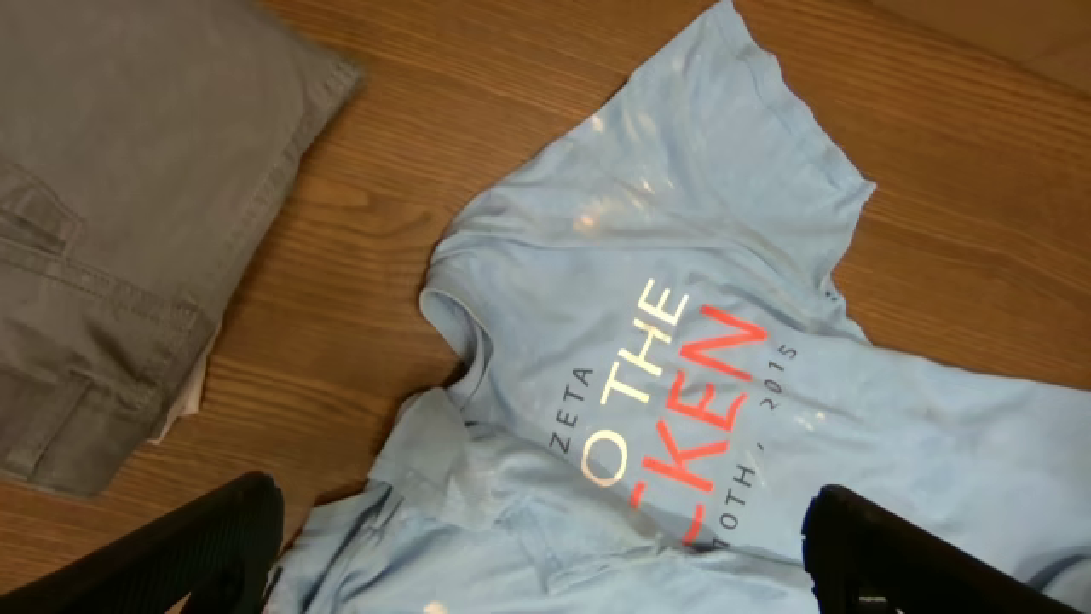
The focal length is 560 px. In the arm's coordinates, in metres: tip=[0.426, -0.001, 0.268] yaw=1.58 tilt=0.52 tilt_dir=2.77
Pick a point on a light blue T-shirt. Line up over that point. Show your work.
Light blue T-shirt: at (634, 304)
Spot straight below the gripper: (459, 369)
Error right in the image ≈ 0.119 m
Error up in the image ≈ 0.044 m
Image right, in the arm's axes = (cos(yaw), sin(yaw)) = (cos(1.58), sin(1.58)) = (-0.009, 1.000)
Image up, in the arm's axes = (-sin(yaw), cos(yaw)) = (-1.000, -0.009)
Move = error right × image right + error up × image up = 0.119 × (-0.009, 1.000) + 0.044 × (-1.000, -0.009) = (-0.045, 0.119) m
New position = tip + move = (0.426, -0.001) + (-0.045, 0.119) = (0.381, 0.118) m
Distance to move = √((-0.045)² + 0.119²) = 0.127 m
Lined up before the move (within 0.02 m)? 0.127 ≥ 0.02, so no
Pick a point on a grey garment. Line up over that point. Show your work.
Grey garment: at (173, 99)
Spot straight below the gripper: (459, 369)
Error right in the image ≈ -0.142 m
Error up in the image ≈ 0.137 m
Image right, in the arm's axes = (cos(yaw), sin(yaw)) = (cos(1.58), sin(1.58)) = (-0.009, 1.000)
Image up, in the arm's axes = (-sin(yaw), cos(yaw)) = (-1.000, -0.009)
Move = error right × image right + error up × image up = -0.142 × (-0.009, 1.000) + 0.137 × (-1.000, -0.009) = (-0.136, -0.143) m
New position = tip + move = (0.426, -0.001) + (-0.136, -0.143) = (0.290, -0.144) m
Distance to move = √((-0.136)² + (-0.143)²) = 0.197 m
Lined up before the move (within 0.02 m)? 0.197 ≥ 0.02, so no
